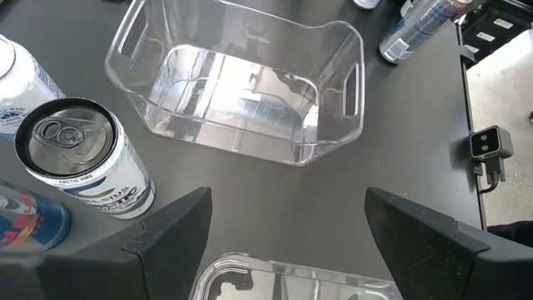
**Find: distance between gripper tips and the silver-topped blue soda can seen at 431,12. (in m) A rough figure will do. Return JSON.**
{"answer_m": 0.40}

